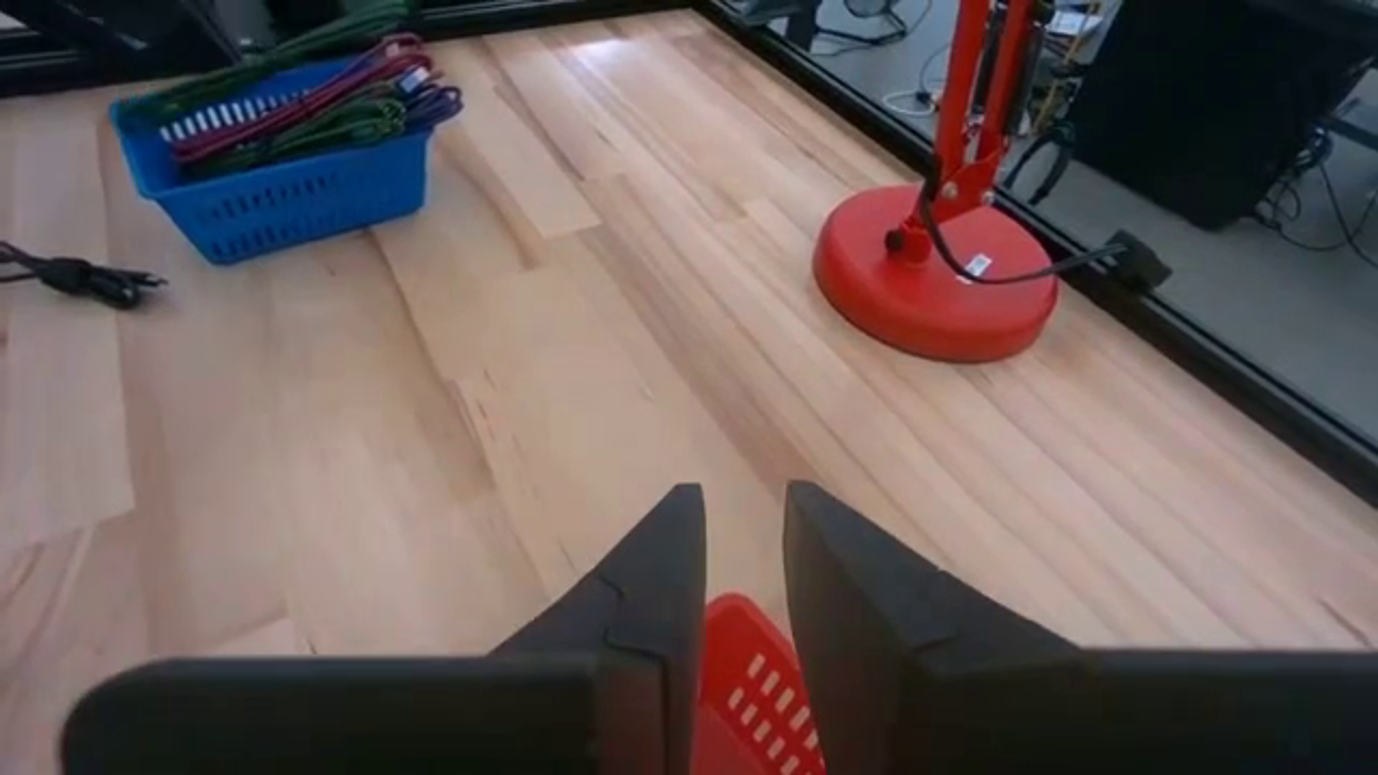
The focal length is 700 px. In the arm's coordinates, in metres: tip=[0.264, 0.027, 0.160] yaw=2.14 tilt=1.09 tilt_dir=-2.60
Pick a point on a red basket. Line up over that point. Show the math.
Red basket: at (754, 689)
Where the gripper would land: below the image
Gap right in the image ≈ 0.023 m
Gap up in the image ≈ 0.022 m
Image right, in the arm's axes = (cos(yaw), sin(yaw)) = (cos(2.14), sin(2.14)) = (-0.539, 0.842)
Image up, in the arm's axes = (-sin(yaw), cos(yaw)) = (-0.842, -0.539)
Move = gap right × image right + gap up × image up = 0.023 × (-0.539, 0.842) + 0.022 × (-0.842, -0.539) = (-0.031, 0.008) m
Target = tip + move = (0.264, 0.027) + (-0.031, 0.008) = (0.233, 0.035) m
Length of the move = √((-0.031)² + 0.008²) = 0.032 m
Lined up before moving (within 0.02 m)? 0.032 ≥ 0.02, so no
